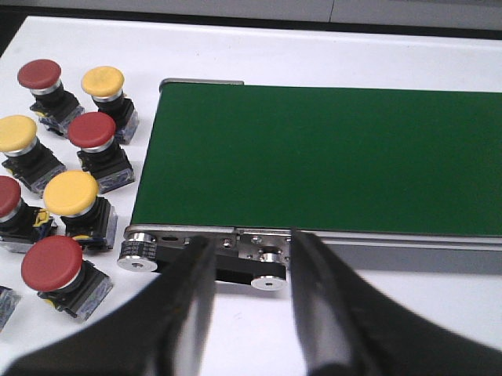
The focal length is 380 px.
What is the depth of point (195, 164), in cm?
31.0
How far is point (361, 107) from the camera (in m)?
0.35
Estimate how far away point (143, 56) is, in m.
0.48
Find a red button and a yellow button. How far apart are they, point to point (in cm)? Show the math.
Red button: at (51, 264), depth ≈ 25.6 cm
Yellow button: at (70, 192), depth ≈ 28.6 cm
Difference across the image ≈ 4.6 cm
Depth difference = 28.6 − 25.6 = 3.0 cm
Straight-line distance = √(difference across the image² + depth difference²) = √(4.6² + 3.0²) = 5.5 cm
